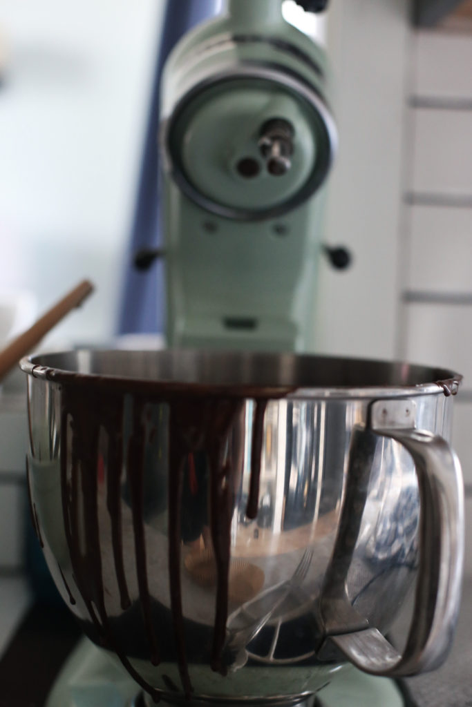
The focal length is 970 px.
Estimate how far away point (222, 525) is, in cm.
46.5
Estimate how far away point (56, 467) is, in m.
0.503
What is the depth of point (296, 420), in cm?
46.1
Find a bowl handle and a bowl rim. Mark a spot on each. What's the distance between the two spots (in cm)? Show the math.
Bowl handle: at (431, 551), depth: about 45.3 cm
Bowl rim: at (242, 391), depth: about 45.4 cm
Offset in the image plane: about 11.5 cm
Depth offset = 45.4 - 45.3 = 0.1 cm
Straight-line distance = sqrt(offset in the image plane^2 + depth offset^2) = sqrt(11.5^2 + 0.1^2) = 11.5 cm
